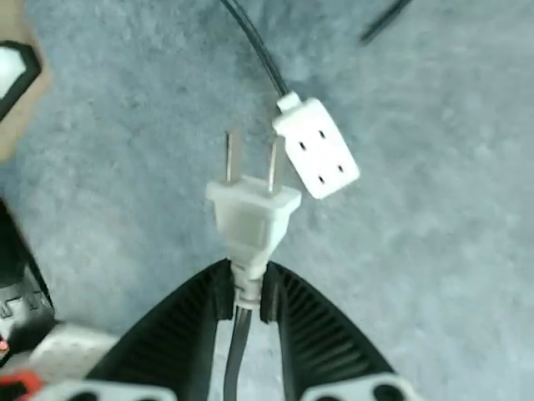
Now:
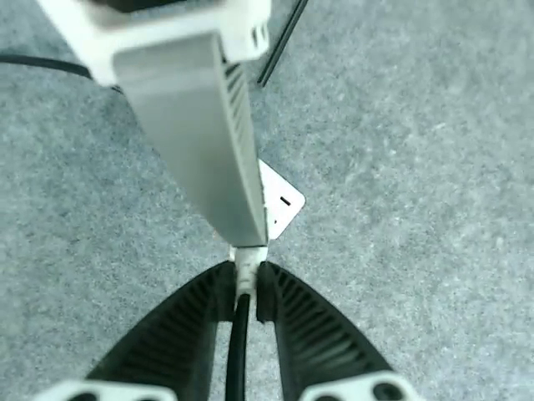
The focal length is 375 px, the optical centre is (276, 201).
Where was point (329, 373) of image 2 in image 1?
on the gripper
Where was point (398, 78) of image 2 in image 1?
[498, 84]
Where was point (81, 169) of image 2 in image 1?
[162, 70]
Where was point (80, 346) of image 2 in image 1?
[119, 228]
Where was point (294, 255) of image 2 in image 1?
[327, 217]
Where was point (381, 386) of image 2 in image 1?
on the gripper
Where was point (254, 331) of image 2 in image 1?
hidden
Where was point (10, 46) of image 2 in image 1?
out of view
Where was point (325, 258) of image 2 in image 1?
[353, 229]
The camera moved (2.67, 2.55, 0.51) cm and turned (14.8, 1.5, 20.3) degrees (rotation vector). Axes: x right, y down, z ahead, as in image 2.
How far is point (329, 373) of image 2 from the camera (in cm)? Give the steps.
Same point in image 1: it moves with the camera, so can't triangulate
Depth by eye ≈ 8.2 cm
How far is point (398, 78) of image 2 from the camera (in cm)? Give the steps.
Same point in image 1: (498, 84)
Lens distortion: small
Corrected for the turn = (498, 84) rotated by (-14.8, -1.5, -20.3) degrees = (437, 122)
Shift in y = 122 - 78 = 44 px
Pixels from centre = 122 - 201 = -79 px
Depth = (focal length * move down - pixels from centre * move ahead) / shift = (375 * 2.55 - (-79) * 0.51) / 44 = (956.25 - (-40.29)) / 44 = 996.54 / 44 = 22.6 cm
